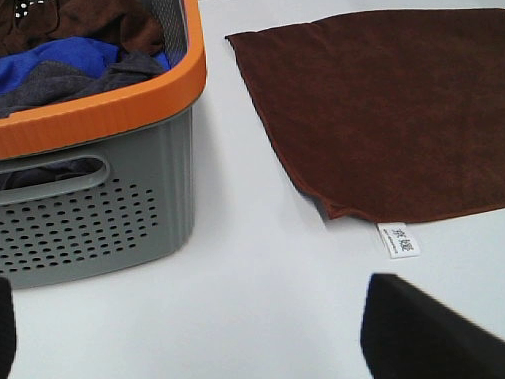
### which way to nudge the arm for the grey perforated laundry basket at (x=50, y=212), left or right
Left.

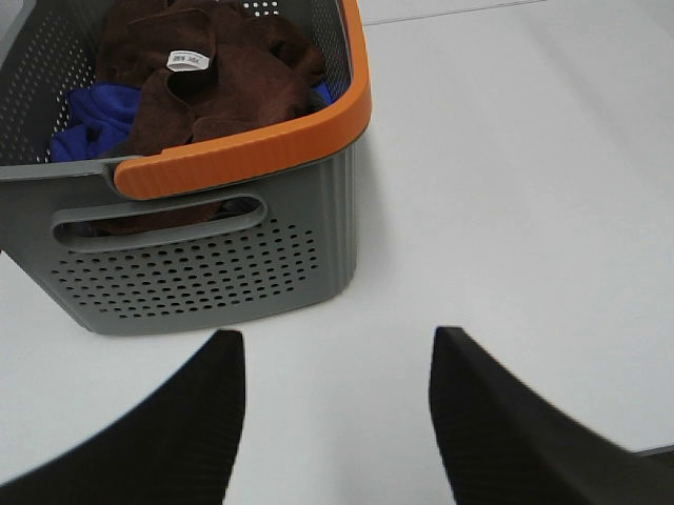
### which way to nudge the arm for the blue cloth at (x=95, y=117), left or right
Left.

